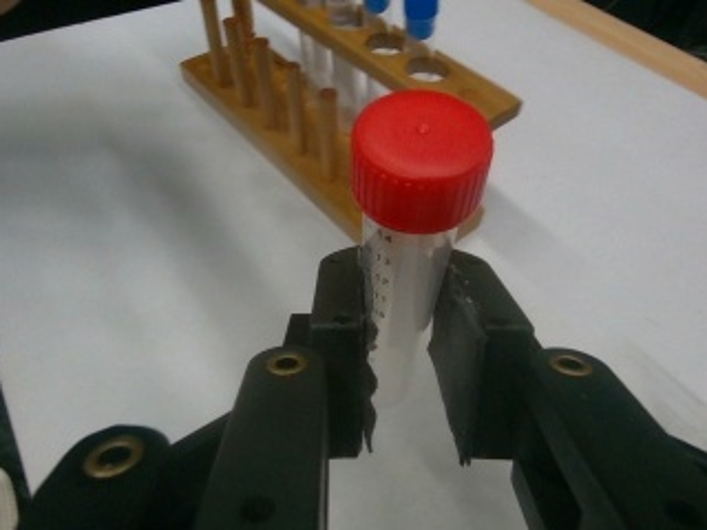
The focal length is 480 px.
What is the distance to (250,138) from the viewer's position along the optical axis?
31.7 centimetres

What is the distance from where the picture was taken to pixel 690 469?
0.167ft

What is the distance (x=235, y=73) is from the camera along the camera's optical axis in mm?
306

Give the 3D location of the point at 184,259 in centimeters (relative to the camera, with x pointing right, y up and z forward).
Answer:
(-9.3, 0.3, 26.3)

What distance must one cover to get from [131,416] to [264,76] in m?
0.197

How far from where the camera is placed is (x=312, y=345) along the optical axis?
7.6cm

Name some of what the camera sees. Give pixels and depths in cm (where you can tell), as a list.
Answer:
- wooden rack (476, 98)
- red cap (423, 160): 5.5 cm

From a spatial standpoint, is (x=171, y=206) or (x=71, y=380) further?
(x=171, y=206)

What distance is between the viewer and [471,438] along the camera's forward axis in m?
0.080

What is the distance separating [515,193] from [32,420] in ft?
0.936

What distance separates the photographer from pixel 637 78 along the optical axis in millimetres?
390

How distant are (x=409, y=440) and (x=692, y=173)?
271 mm

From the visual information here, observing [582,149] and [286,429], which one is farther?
[582,149]

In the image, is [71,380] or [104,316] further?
[104,316]

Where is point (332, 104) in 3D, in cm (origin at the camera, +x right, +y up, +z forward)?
(-1.1, 8.1, 24.2)

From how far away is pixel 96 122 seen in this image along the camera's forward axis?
333mm

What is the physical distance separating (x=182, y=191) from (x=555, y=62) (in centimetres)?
31.9

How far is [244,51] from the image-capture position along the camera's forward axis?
29.8 cm
